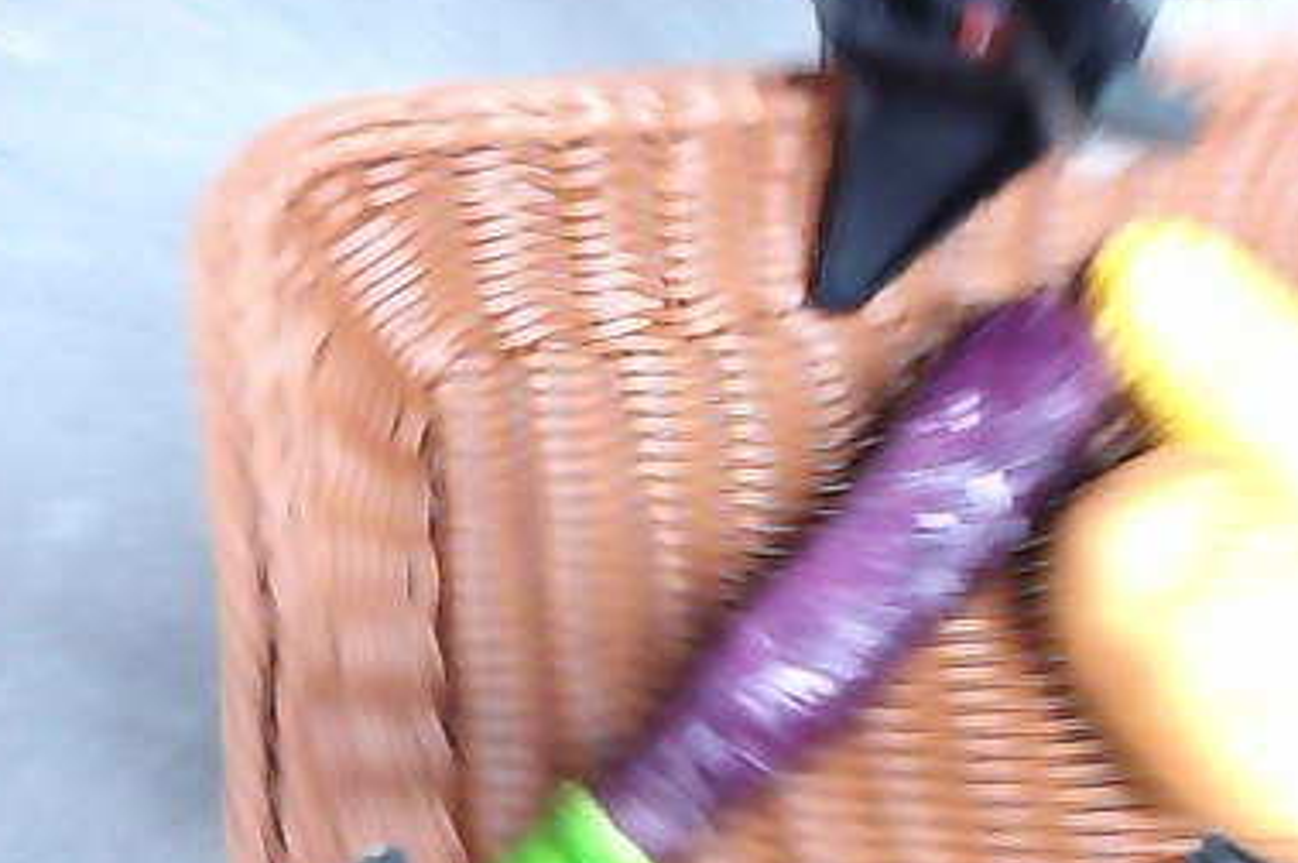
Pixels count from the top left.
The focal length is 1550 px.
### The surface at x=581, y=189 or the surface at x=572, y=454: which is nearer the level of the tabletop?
the surface at x=572, y=454

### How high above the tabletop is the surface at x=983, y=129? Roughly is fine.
about 141 mm

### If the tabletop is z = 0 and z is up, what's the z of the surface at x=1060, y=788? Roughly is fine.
about 65 mm

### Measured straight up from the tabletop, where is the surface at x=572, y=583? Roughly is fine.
about 68 mm

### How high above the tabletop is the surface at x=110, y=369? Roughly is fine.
about 0 mm

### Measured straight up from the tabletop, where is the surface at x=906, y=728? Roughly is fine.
about 67 mm

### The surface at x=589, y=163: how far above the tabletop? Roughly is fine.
about 127 mm

